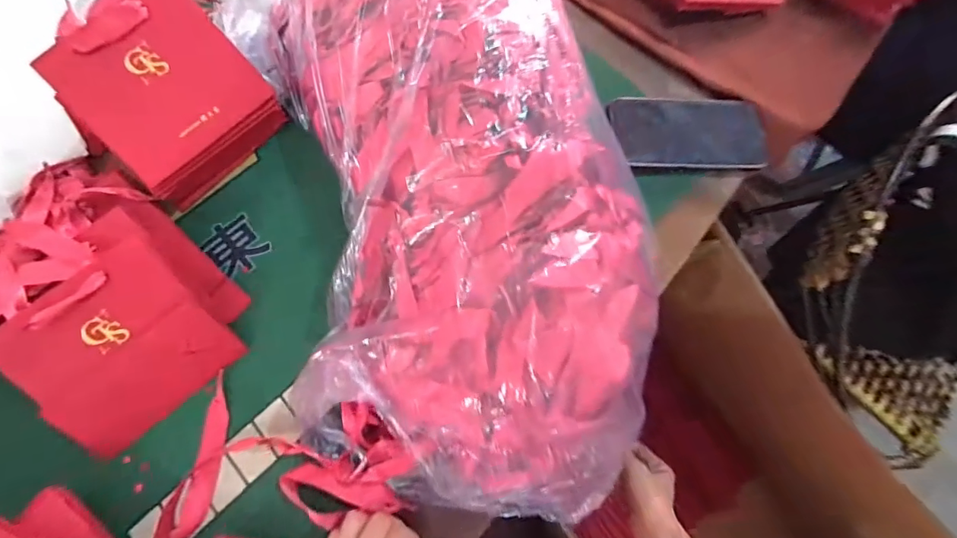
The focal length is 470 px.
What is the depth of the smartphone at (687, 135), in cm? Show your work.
Edges: (614, 134), (765, 134)
Actual span parallel to the image plane ≈ 15.8 cm
Apparent span = 765 - 614 = 151 px
Distance from the camera = focal length × actual span / apparent span = 470 × 15.8 / 151 = 49.2 cm
